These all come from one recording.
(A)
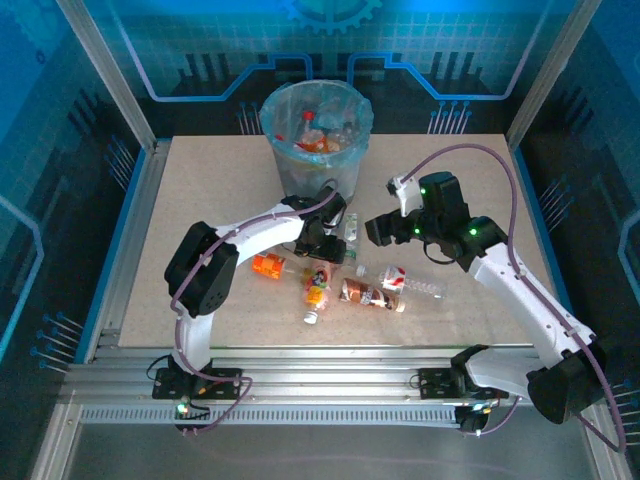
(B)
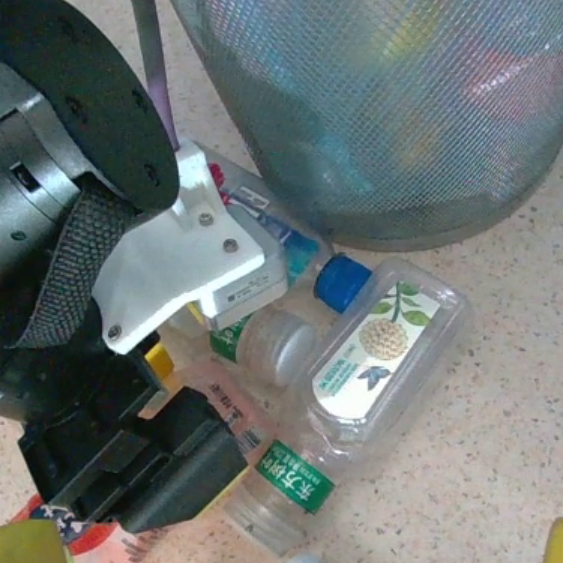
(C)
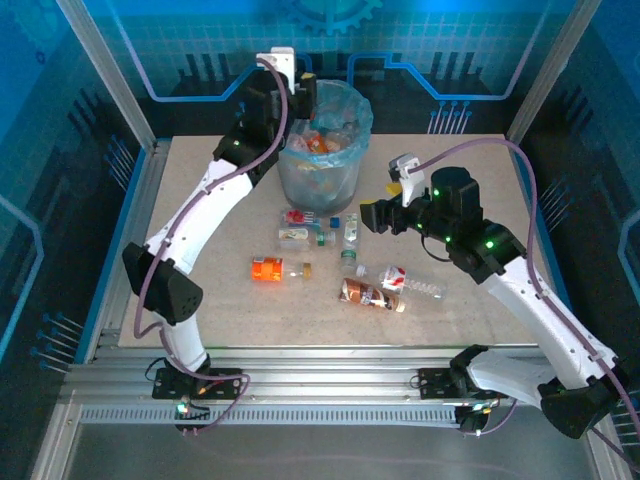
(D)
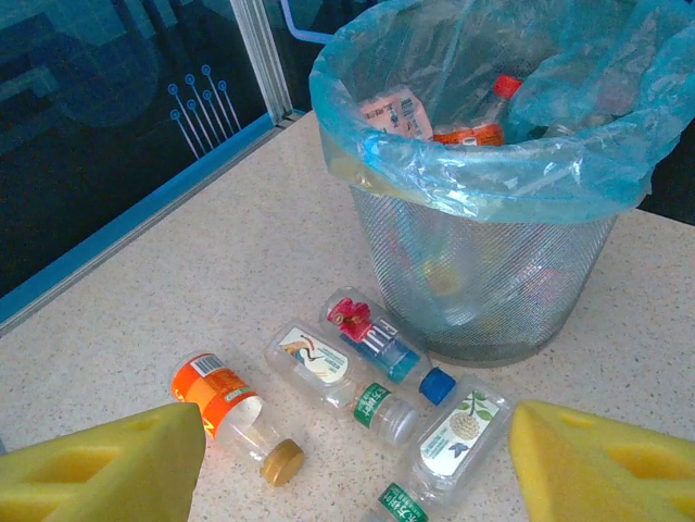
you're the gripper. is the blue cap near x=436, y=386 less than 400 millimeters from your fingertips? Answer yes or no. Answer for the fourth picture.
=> Yes
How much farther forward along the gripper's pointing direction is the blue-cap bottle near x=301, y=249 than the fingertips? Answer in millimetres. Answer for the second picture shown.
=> 278 millimeters more.
